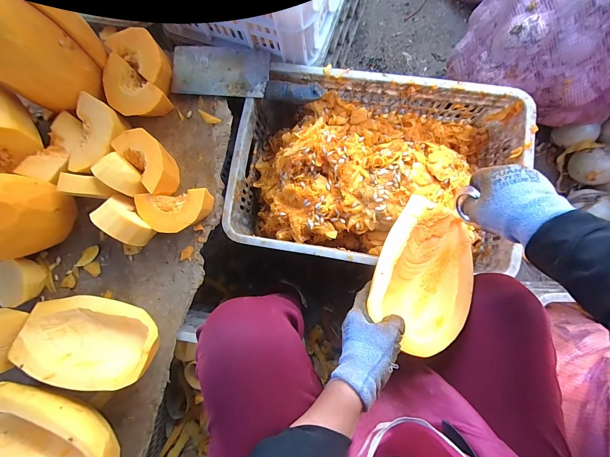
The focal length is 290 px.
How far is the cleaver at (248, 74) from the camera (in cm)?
54.6
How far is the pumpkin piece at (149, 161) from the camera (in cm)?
51.9
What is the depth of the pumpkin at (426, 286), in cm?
45.5
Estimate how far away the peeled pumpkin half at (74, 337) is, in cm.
50.2
